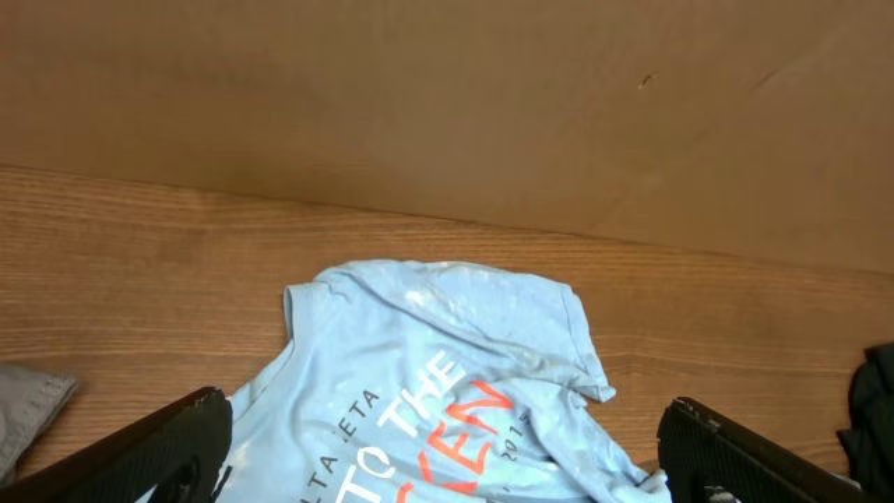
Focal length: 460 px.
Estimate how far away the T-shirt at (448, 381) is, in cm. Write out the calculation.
True size ≈ 34.2 cm
Endpoints: (253, 381), (606, 381)
Apparent size = 606 − 253 = 353 px
Distance = focal length × true size / apparent size = 460 × 34.2 / 353 = 44.6 cm
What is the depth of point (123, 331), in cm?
36.4
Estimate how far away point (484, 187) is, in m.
0.467
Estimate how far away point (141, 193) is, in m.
0.425
